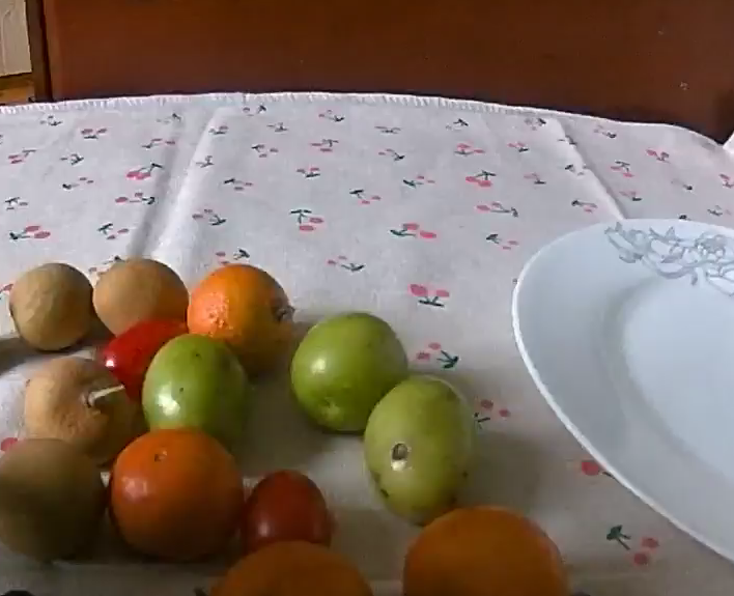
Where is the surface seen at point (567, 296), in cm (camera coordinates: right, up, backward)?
(6.7, 0.2, -25.3)

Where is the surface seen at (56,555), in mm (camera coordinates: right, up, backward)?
(-67, -55, -151)

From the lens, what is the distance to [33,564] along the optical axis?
0.509ft

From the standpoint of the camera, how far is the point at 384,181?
1.148 ft

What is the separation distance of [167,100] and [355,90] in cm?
10.8

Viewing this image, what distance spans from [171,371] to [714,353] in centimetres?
17.8

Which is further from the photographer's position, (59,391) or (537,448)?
(537,448)

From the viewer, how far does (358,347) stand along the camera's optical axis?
0.198m

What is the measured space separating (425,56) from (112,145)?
0.602 ft

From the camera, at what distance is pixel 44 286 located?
0.221 metres

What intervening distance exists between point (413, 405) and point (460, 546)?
0.048 m

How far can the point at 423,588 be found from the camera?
0.136m

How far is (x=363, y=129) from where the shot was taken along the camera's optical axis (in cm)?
40.5

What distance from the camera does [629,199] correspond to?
36.3 cm

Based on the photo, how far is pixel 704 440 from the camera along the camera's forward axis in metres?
0.206

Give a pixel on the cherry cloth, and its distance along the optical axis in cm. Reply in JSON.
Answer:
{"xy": [308, 179], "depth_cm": 34.6}

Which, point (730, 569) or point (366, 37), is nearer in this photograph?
point (730, 569)

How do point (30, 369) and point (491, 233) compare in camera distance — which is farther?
point (491, 233)
